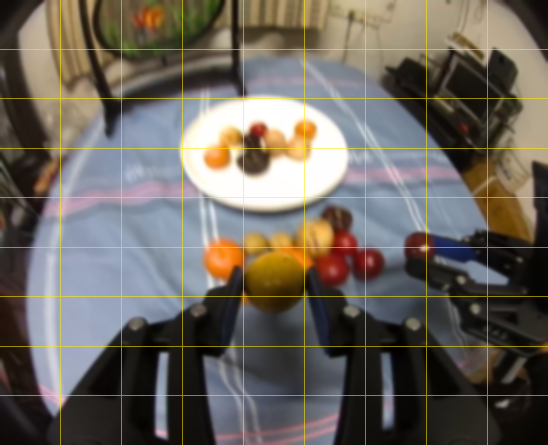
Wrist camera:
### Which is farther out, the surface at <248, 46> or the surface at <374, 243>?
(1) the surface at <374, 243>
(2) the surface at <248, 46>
(2)

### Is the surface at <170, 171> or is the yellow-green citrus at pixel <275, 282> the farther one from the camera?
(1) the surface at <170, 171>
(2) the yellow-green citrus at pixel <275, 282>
(1)

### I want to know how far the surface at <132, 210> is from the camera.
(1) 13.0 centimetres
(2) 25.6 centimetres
(2)

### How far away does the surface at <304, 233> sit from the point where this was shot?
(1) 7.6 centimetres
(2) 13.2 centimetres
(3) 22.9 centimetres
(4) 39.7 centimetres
(3)

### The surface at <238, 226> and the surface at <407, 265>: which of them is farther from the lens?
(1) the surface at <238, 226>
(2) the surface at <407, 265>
(1)

